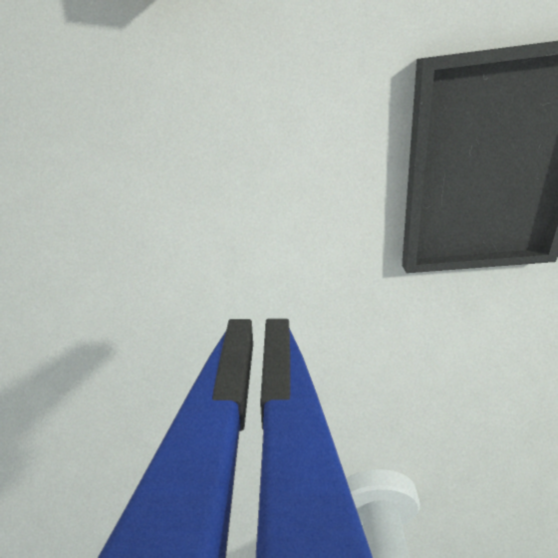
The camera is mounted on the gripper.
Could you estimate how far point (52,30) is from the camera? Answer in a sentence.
From where the picture was taken, point (52,30) is about 193 millimeters away.

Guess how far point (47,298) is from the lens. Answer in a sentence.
The depth of point (47,298) is 284 millimeters.

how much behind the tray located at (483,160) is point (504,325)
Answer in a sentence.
With the tray located at (483,160) set to zero depth, point (504,325) sits at 65 millimeters.

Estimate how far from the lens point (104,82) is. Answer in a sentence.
The distance between the camera and point (104,82) comes out to 204 millimeters.

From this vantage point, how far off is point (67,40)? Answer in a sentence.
The distance between the lens and point (67,40) is 195 millimeters.

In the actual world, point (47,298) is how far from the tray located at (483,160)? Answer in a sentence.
The tray located at (483,160) lies at a distance from point (47,298) of about 334 millimeters.

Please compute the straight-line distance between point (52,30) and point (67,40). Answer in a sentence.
Measured point to point, point (52,30) and point (67,40) are 8 millimeters apart.

